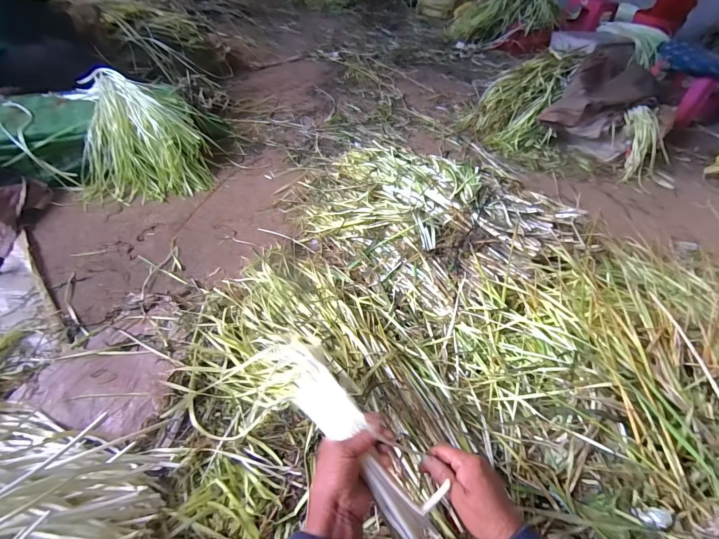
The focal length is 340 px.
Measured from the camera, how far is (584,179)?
1363mm

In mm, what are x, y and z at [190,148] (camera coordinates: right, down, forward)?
(-566, -407, 1130)

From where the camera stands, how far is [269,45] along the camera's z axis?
2171 mm

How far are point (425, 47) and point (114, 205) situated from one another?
2.240 metres

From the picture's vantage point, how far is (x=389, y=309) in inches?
31.19

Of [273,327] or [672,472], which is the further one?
[273,327]

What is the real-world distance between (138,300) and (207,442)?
0.411 m

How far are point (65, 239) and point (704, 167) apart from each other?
240.7 cm

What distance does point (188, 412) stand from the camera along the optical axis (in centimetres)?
61.8

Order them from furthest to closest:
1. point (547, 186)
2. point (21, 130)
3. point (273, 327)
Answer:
point (547, 186), point (21, 130), point (273, 327)

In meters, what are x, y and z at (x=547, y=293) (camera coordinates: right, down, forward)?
(0.387, 0.048, 0.692)

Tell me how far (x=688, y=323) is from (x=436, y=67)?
205.4 centimetres

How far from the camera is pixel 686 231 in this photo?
116.2 centimetres

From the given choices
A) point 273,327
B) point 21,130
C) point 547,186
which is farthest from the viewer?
point 547,186

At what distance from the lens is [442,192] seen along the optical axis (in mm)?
877

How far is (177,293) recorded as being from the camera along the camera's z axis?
831mm

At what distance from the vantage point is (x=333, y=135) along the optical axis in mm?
1434

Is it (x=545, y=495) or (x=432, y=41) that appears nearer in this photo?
(x=545, y=495)

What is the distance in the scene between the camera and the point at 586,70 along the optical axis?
1.425 meters

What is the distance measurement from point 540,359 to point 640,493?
0.212 meters

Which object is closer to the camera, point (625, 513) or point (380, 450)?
point (380, 450)

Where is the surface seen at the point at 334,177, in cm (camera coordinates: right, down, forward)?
(-8.3, -31.0, 113.6)

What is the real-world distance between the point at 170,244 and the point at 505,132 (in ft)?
4.578
